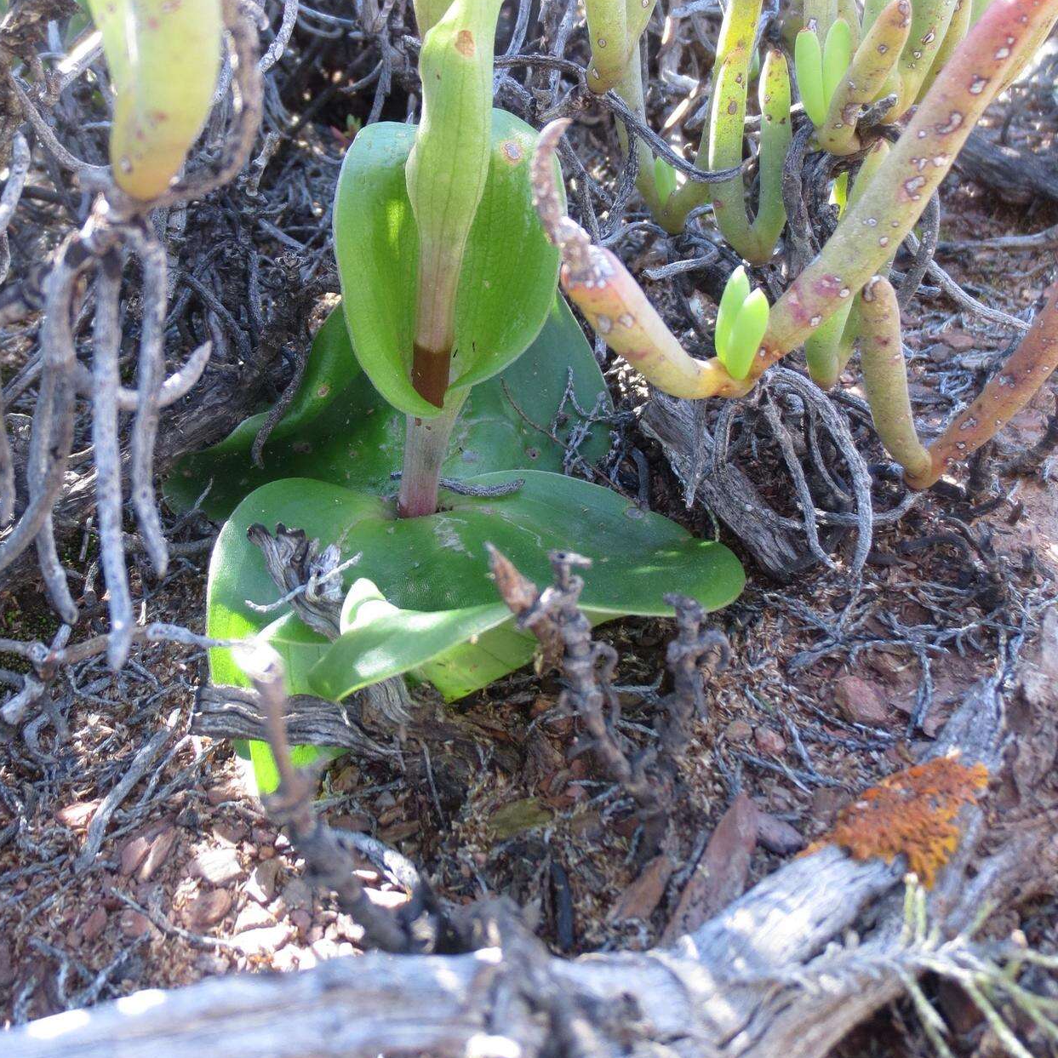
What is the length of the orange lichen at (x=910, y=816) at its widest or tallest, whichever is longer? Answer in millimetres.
25 mm
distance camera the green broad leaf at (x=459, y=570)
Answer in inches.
9.0 in
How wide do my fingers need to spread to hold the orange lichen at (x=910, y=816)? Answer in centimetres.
1.4 cm
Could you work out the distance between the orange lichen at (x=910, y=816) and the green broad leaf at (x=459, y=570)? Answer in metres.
0.072 m
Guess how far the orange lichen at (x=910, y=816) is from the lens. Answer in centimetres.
19.3 cm
